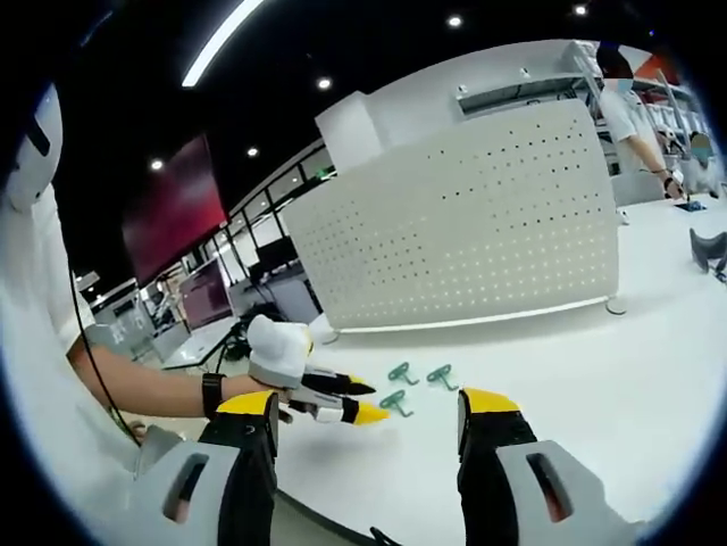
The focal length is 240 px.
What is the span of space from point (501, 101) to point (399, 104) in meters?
1.225

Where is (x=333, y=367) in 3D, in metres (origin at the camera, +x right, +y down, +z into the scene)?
(-0.074, 0.190, 0.500)

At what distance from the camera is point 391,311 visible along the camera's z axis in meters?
0.546

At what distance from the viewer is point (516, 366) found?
0.972ft

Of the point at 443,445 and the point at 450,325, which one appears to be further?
the point at 450,325

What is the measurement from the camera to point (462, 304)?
45.2cm

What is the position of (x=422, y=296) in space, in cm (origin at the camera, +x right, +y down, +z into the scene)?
(11.4, 3.2, 49.1)

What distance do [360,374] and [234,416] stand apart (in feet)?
1.278

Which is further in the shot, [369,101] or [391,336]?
[369,101]

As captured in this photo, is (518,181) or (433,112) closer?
(518,181)

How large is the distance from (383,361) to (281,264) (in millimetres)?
2722

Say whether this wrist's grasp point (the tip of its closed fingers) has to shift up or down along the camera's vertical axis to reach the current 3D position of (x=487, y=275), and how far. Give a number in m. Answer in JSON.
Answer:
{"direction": "up", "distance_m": 0.065}

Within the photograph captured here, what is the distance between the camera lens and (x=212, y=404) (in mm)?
207

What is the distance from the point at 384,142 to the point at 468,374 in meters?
2.762

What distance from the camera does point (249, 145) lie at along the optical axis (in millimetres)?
3064

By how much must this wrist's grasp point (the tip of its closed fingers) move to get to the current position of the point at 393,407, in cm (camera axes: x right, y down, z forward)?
(2.9, 13.8, 20.2)

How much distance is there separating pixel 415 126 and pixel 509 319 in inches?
107.46

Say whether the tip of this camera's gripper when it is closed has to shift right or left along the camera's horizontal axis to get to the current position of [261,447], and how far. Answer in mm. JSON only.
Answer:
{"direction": "left", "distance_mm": 50}

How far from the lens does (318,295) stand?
641 mm

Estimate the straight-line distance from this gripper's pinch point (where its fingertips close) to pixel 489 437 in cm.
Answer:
7.0

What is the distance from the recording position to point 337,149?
2.639m

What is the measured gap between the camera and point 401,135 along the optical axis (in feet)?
8.135

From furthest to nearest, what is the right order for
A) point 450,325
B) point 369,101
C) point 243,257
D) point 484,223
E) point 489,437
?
point 243,257
point 369,101
point 450,325
point 484,223
point 489,437

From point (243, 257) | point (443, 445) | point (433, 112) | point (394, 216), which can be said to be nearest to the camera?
point (443, 445)

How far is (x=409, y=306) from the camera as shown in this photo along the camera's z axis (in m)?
0.517

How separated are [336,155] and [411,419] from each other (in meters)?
2.994

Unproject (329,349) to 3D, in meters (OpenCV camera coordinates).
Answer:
(-0.095, 0.174, 0.587)
